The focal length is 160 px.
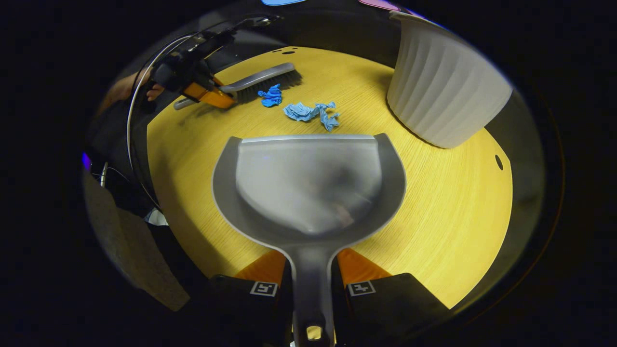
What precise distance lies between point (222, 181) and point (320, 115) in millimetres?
181

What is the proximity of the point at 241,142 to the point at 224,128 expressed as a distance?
0.109 meters

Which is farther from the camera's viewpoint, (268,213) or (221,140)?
(221,140)

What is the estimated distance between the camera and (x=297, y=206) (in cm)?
16.4

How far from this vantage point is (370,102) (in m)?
0.236

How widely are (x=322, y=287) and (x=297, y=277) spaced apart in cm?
2.0

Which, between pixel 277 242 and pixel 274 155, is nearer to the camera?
pixel 277 242

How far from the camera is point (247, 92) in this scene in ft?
0.827

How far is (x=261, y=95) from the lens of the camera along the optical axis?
247mm

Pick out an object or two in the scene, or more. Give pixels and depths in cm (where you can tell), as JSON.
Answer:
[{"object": "pale wad", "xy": [308, 113], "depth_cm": 21.9}, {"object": "dustpan", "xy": [308, 188], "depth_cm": 17.1}, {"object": "bin", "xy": [443, 96]}]

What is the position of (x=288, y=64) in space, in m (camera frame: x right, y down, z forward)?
(-0.041, -0.248, 0.220)

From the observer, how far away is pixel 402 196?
4.85 inches

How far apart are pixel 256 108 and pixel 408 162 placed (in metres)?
0.282

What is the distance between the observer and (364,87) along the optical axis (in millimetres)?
257

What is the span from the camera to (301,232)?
0.497 ft

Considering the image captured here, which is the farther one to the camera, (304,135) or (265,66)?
(265,66)

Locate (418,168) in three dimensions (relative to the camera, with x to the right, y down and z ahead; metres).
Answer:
(0.154, -0.014, 0.179)

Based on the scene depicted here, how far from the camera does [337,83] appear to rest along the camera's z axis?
0.875 ft
